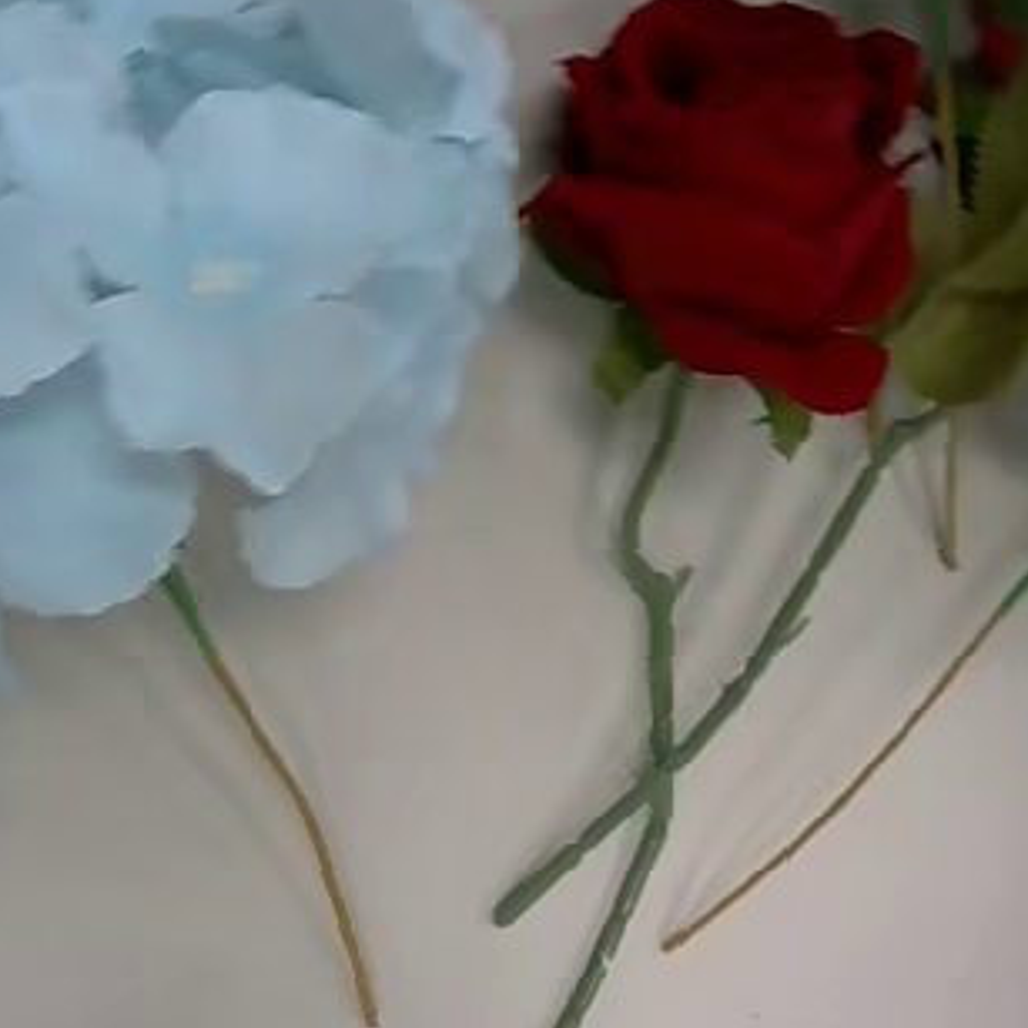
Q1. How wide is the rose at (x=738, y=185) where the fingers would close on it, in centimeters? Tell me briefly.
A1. The estimated width of the rose at (x=738, y=185) is 8 centimeters.

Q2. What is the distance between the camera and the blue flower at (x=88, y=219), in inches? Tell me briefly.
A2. The blue flower at (x=88, y=219) sits 7 inches from the camera.

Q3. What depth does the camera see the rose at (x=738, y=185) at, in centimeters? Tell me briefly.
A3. Looking through the camera, the rose at (x=738, y=185) is about 24 centimeters away.

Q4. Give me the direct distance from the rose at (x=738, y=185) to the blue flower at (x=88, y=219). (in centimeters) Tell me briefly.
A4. The rose at (x=738, y=185) and the blue flower at (x=88, y=219) sit about 13 centimeters from each other.

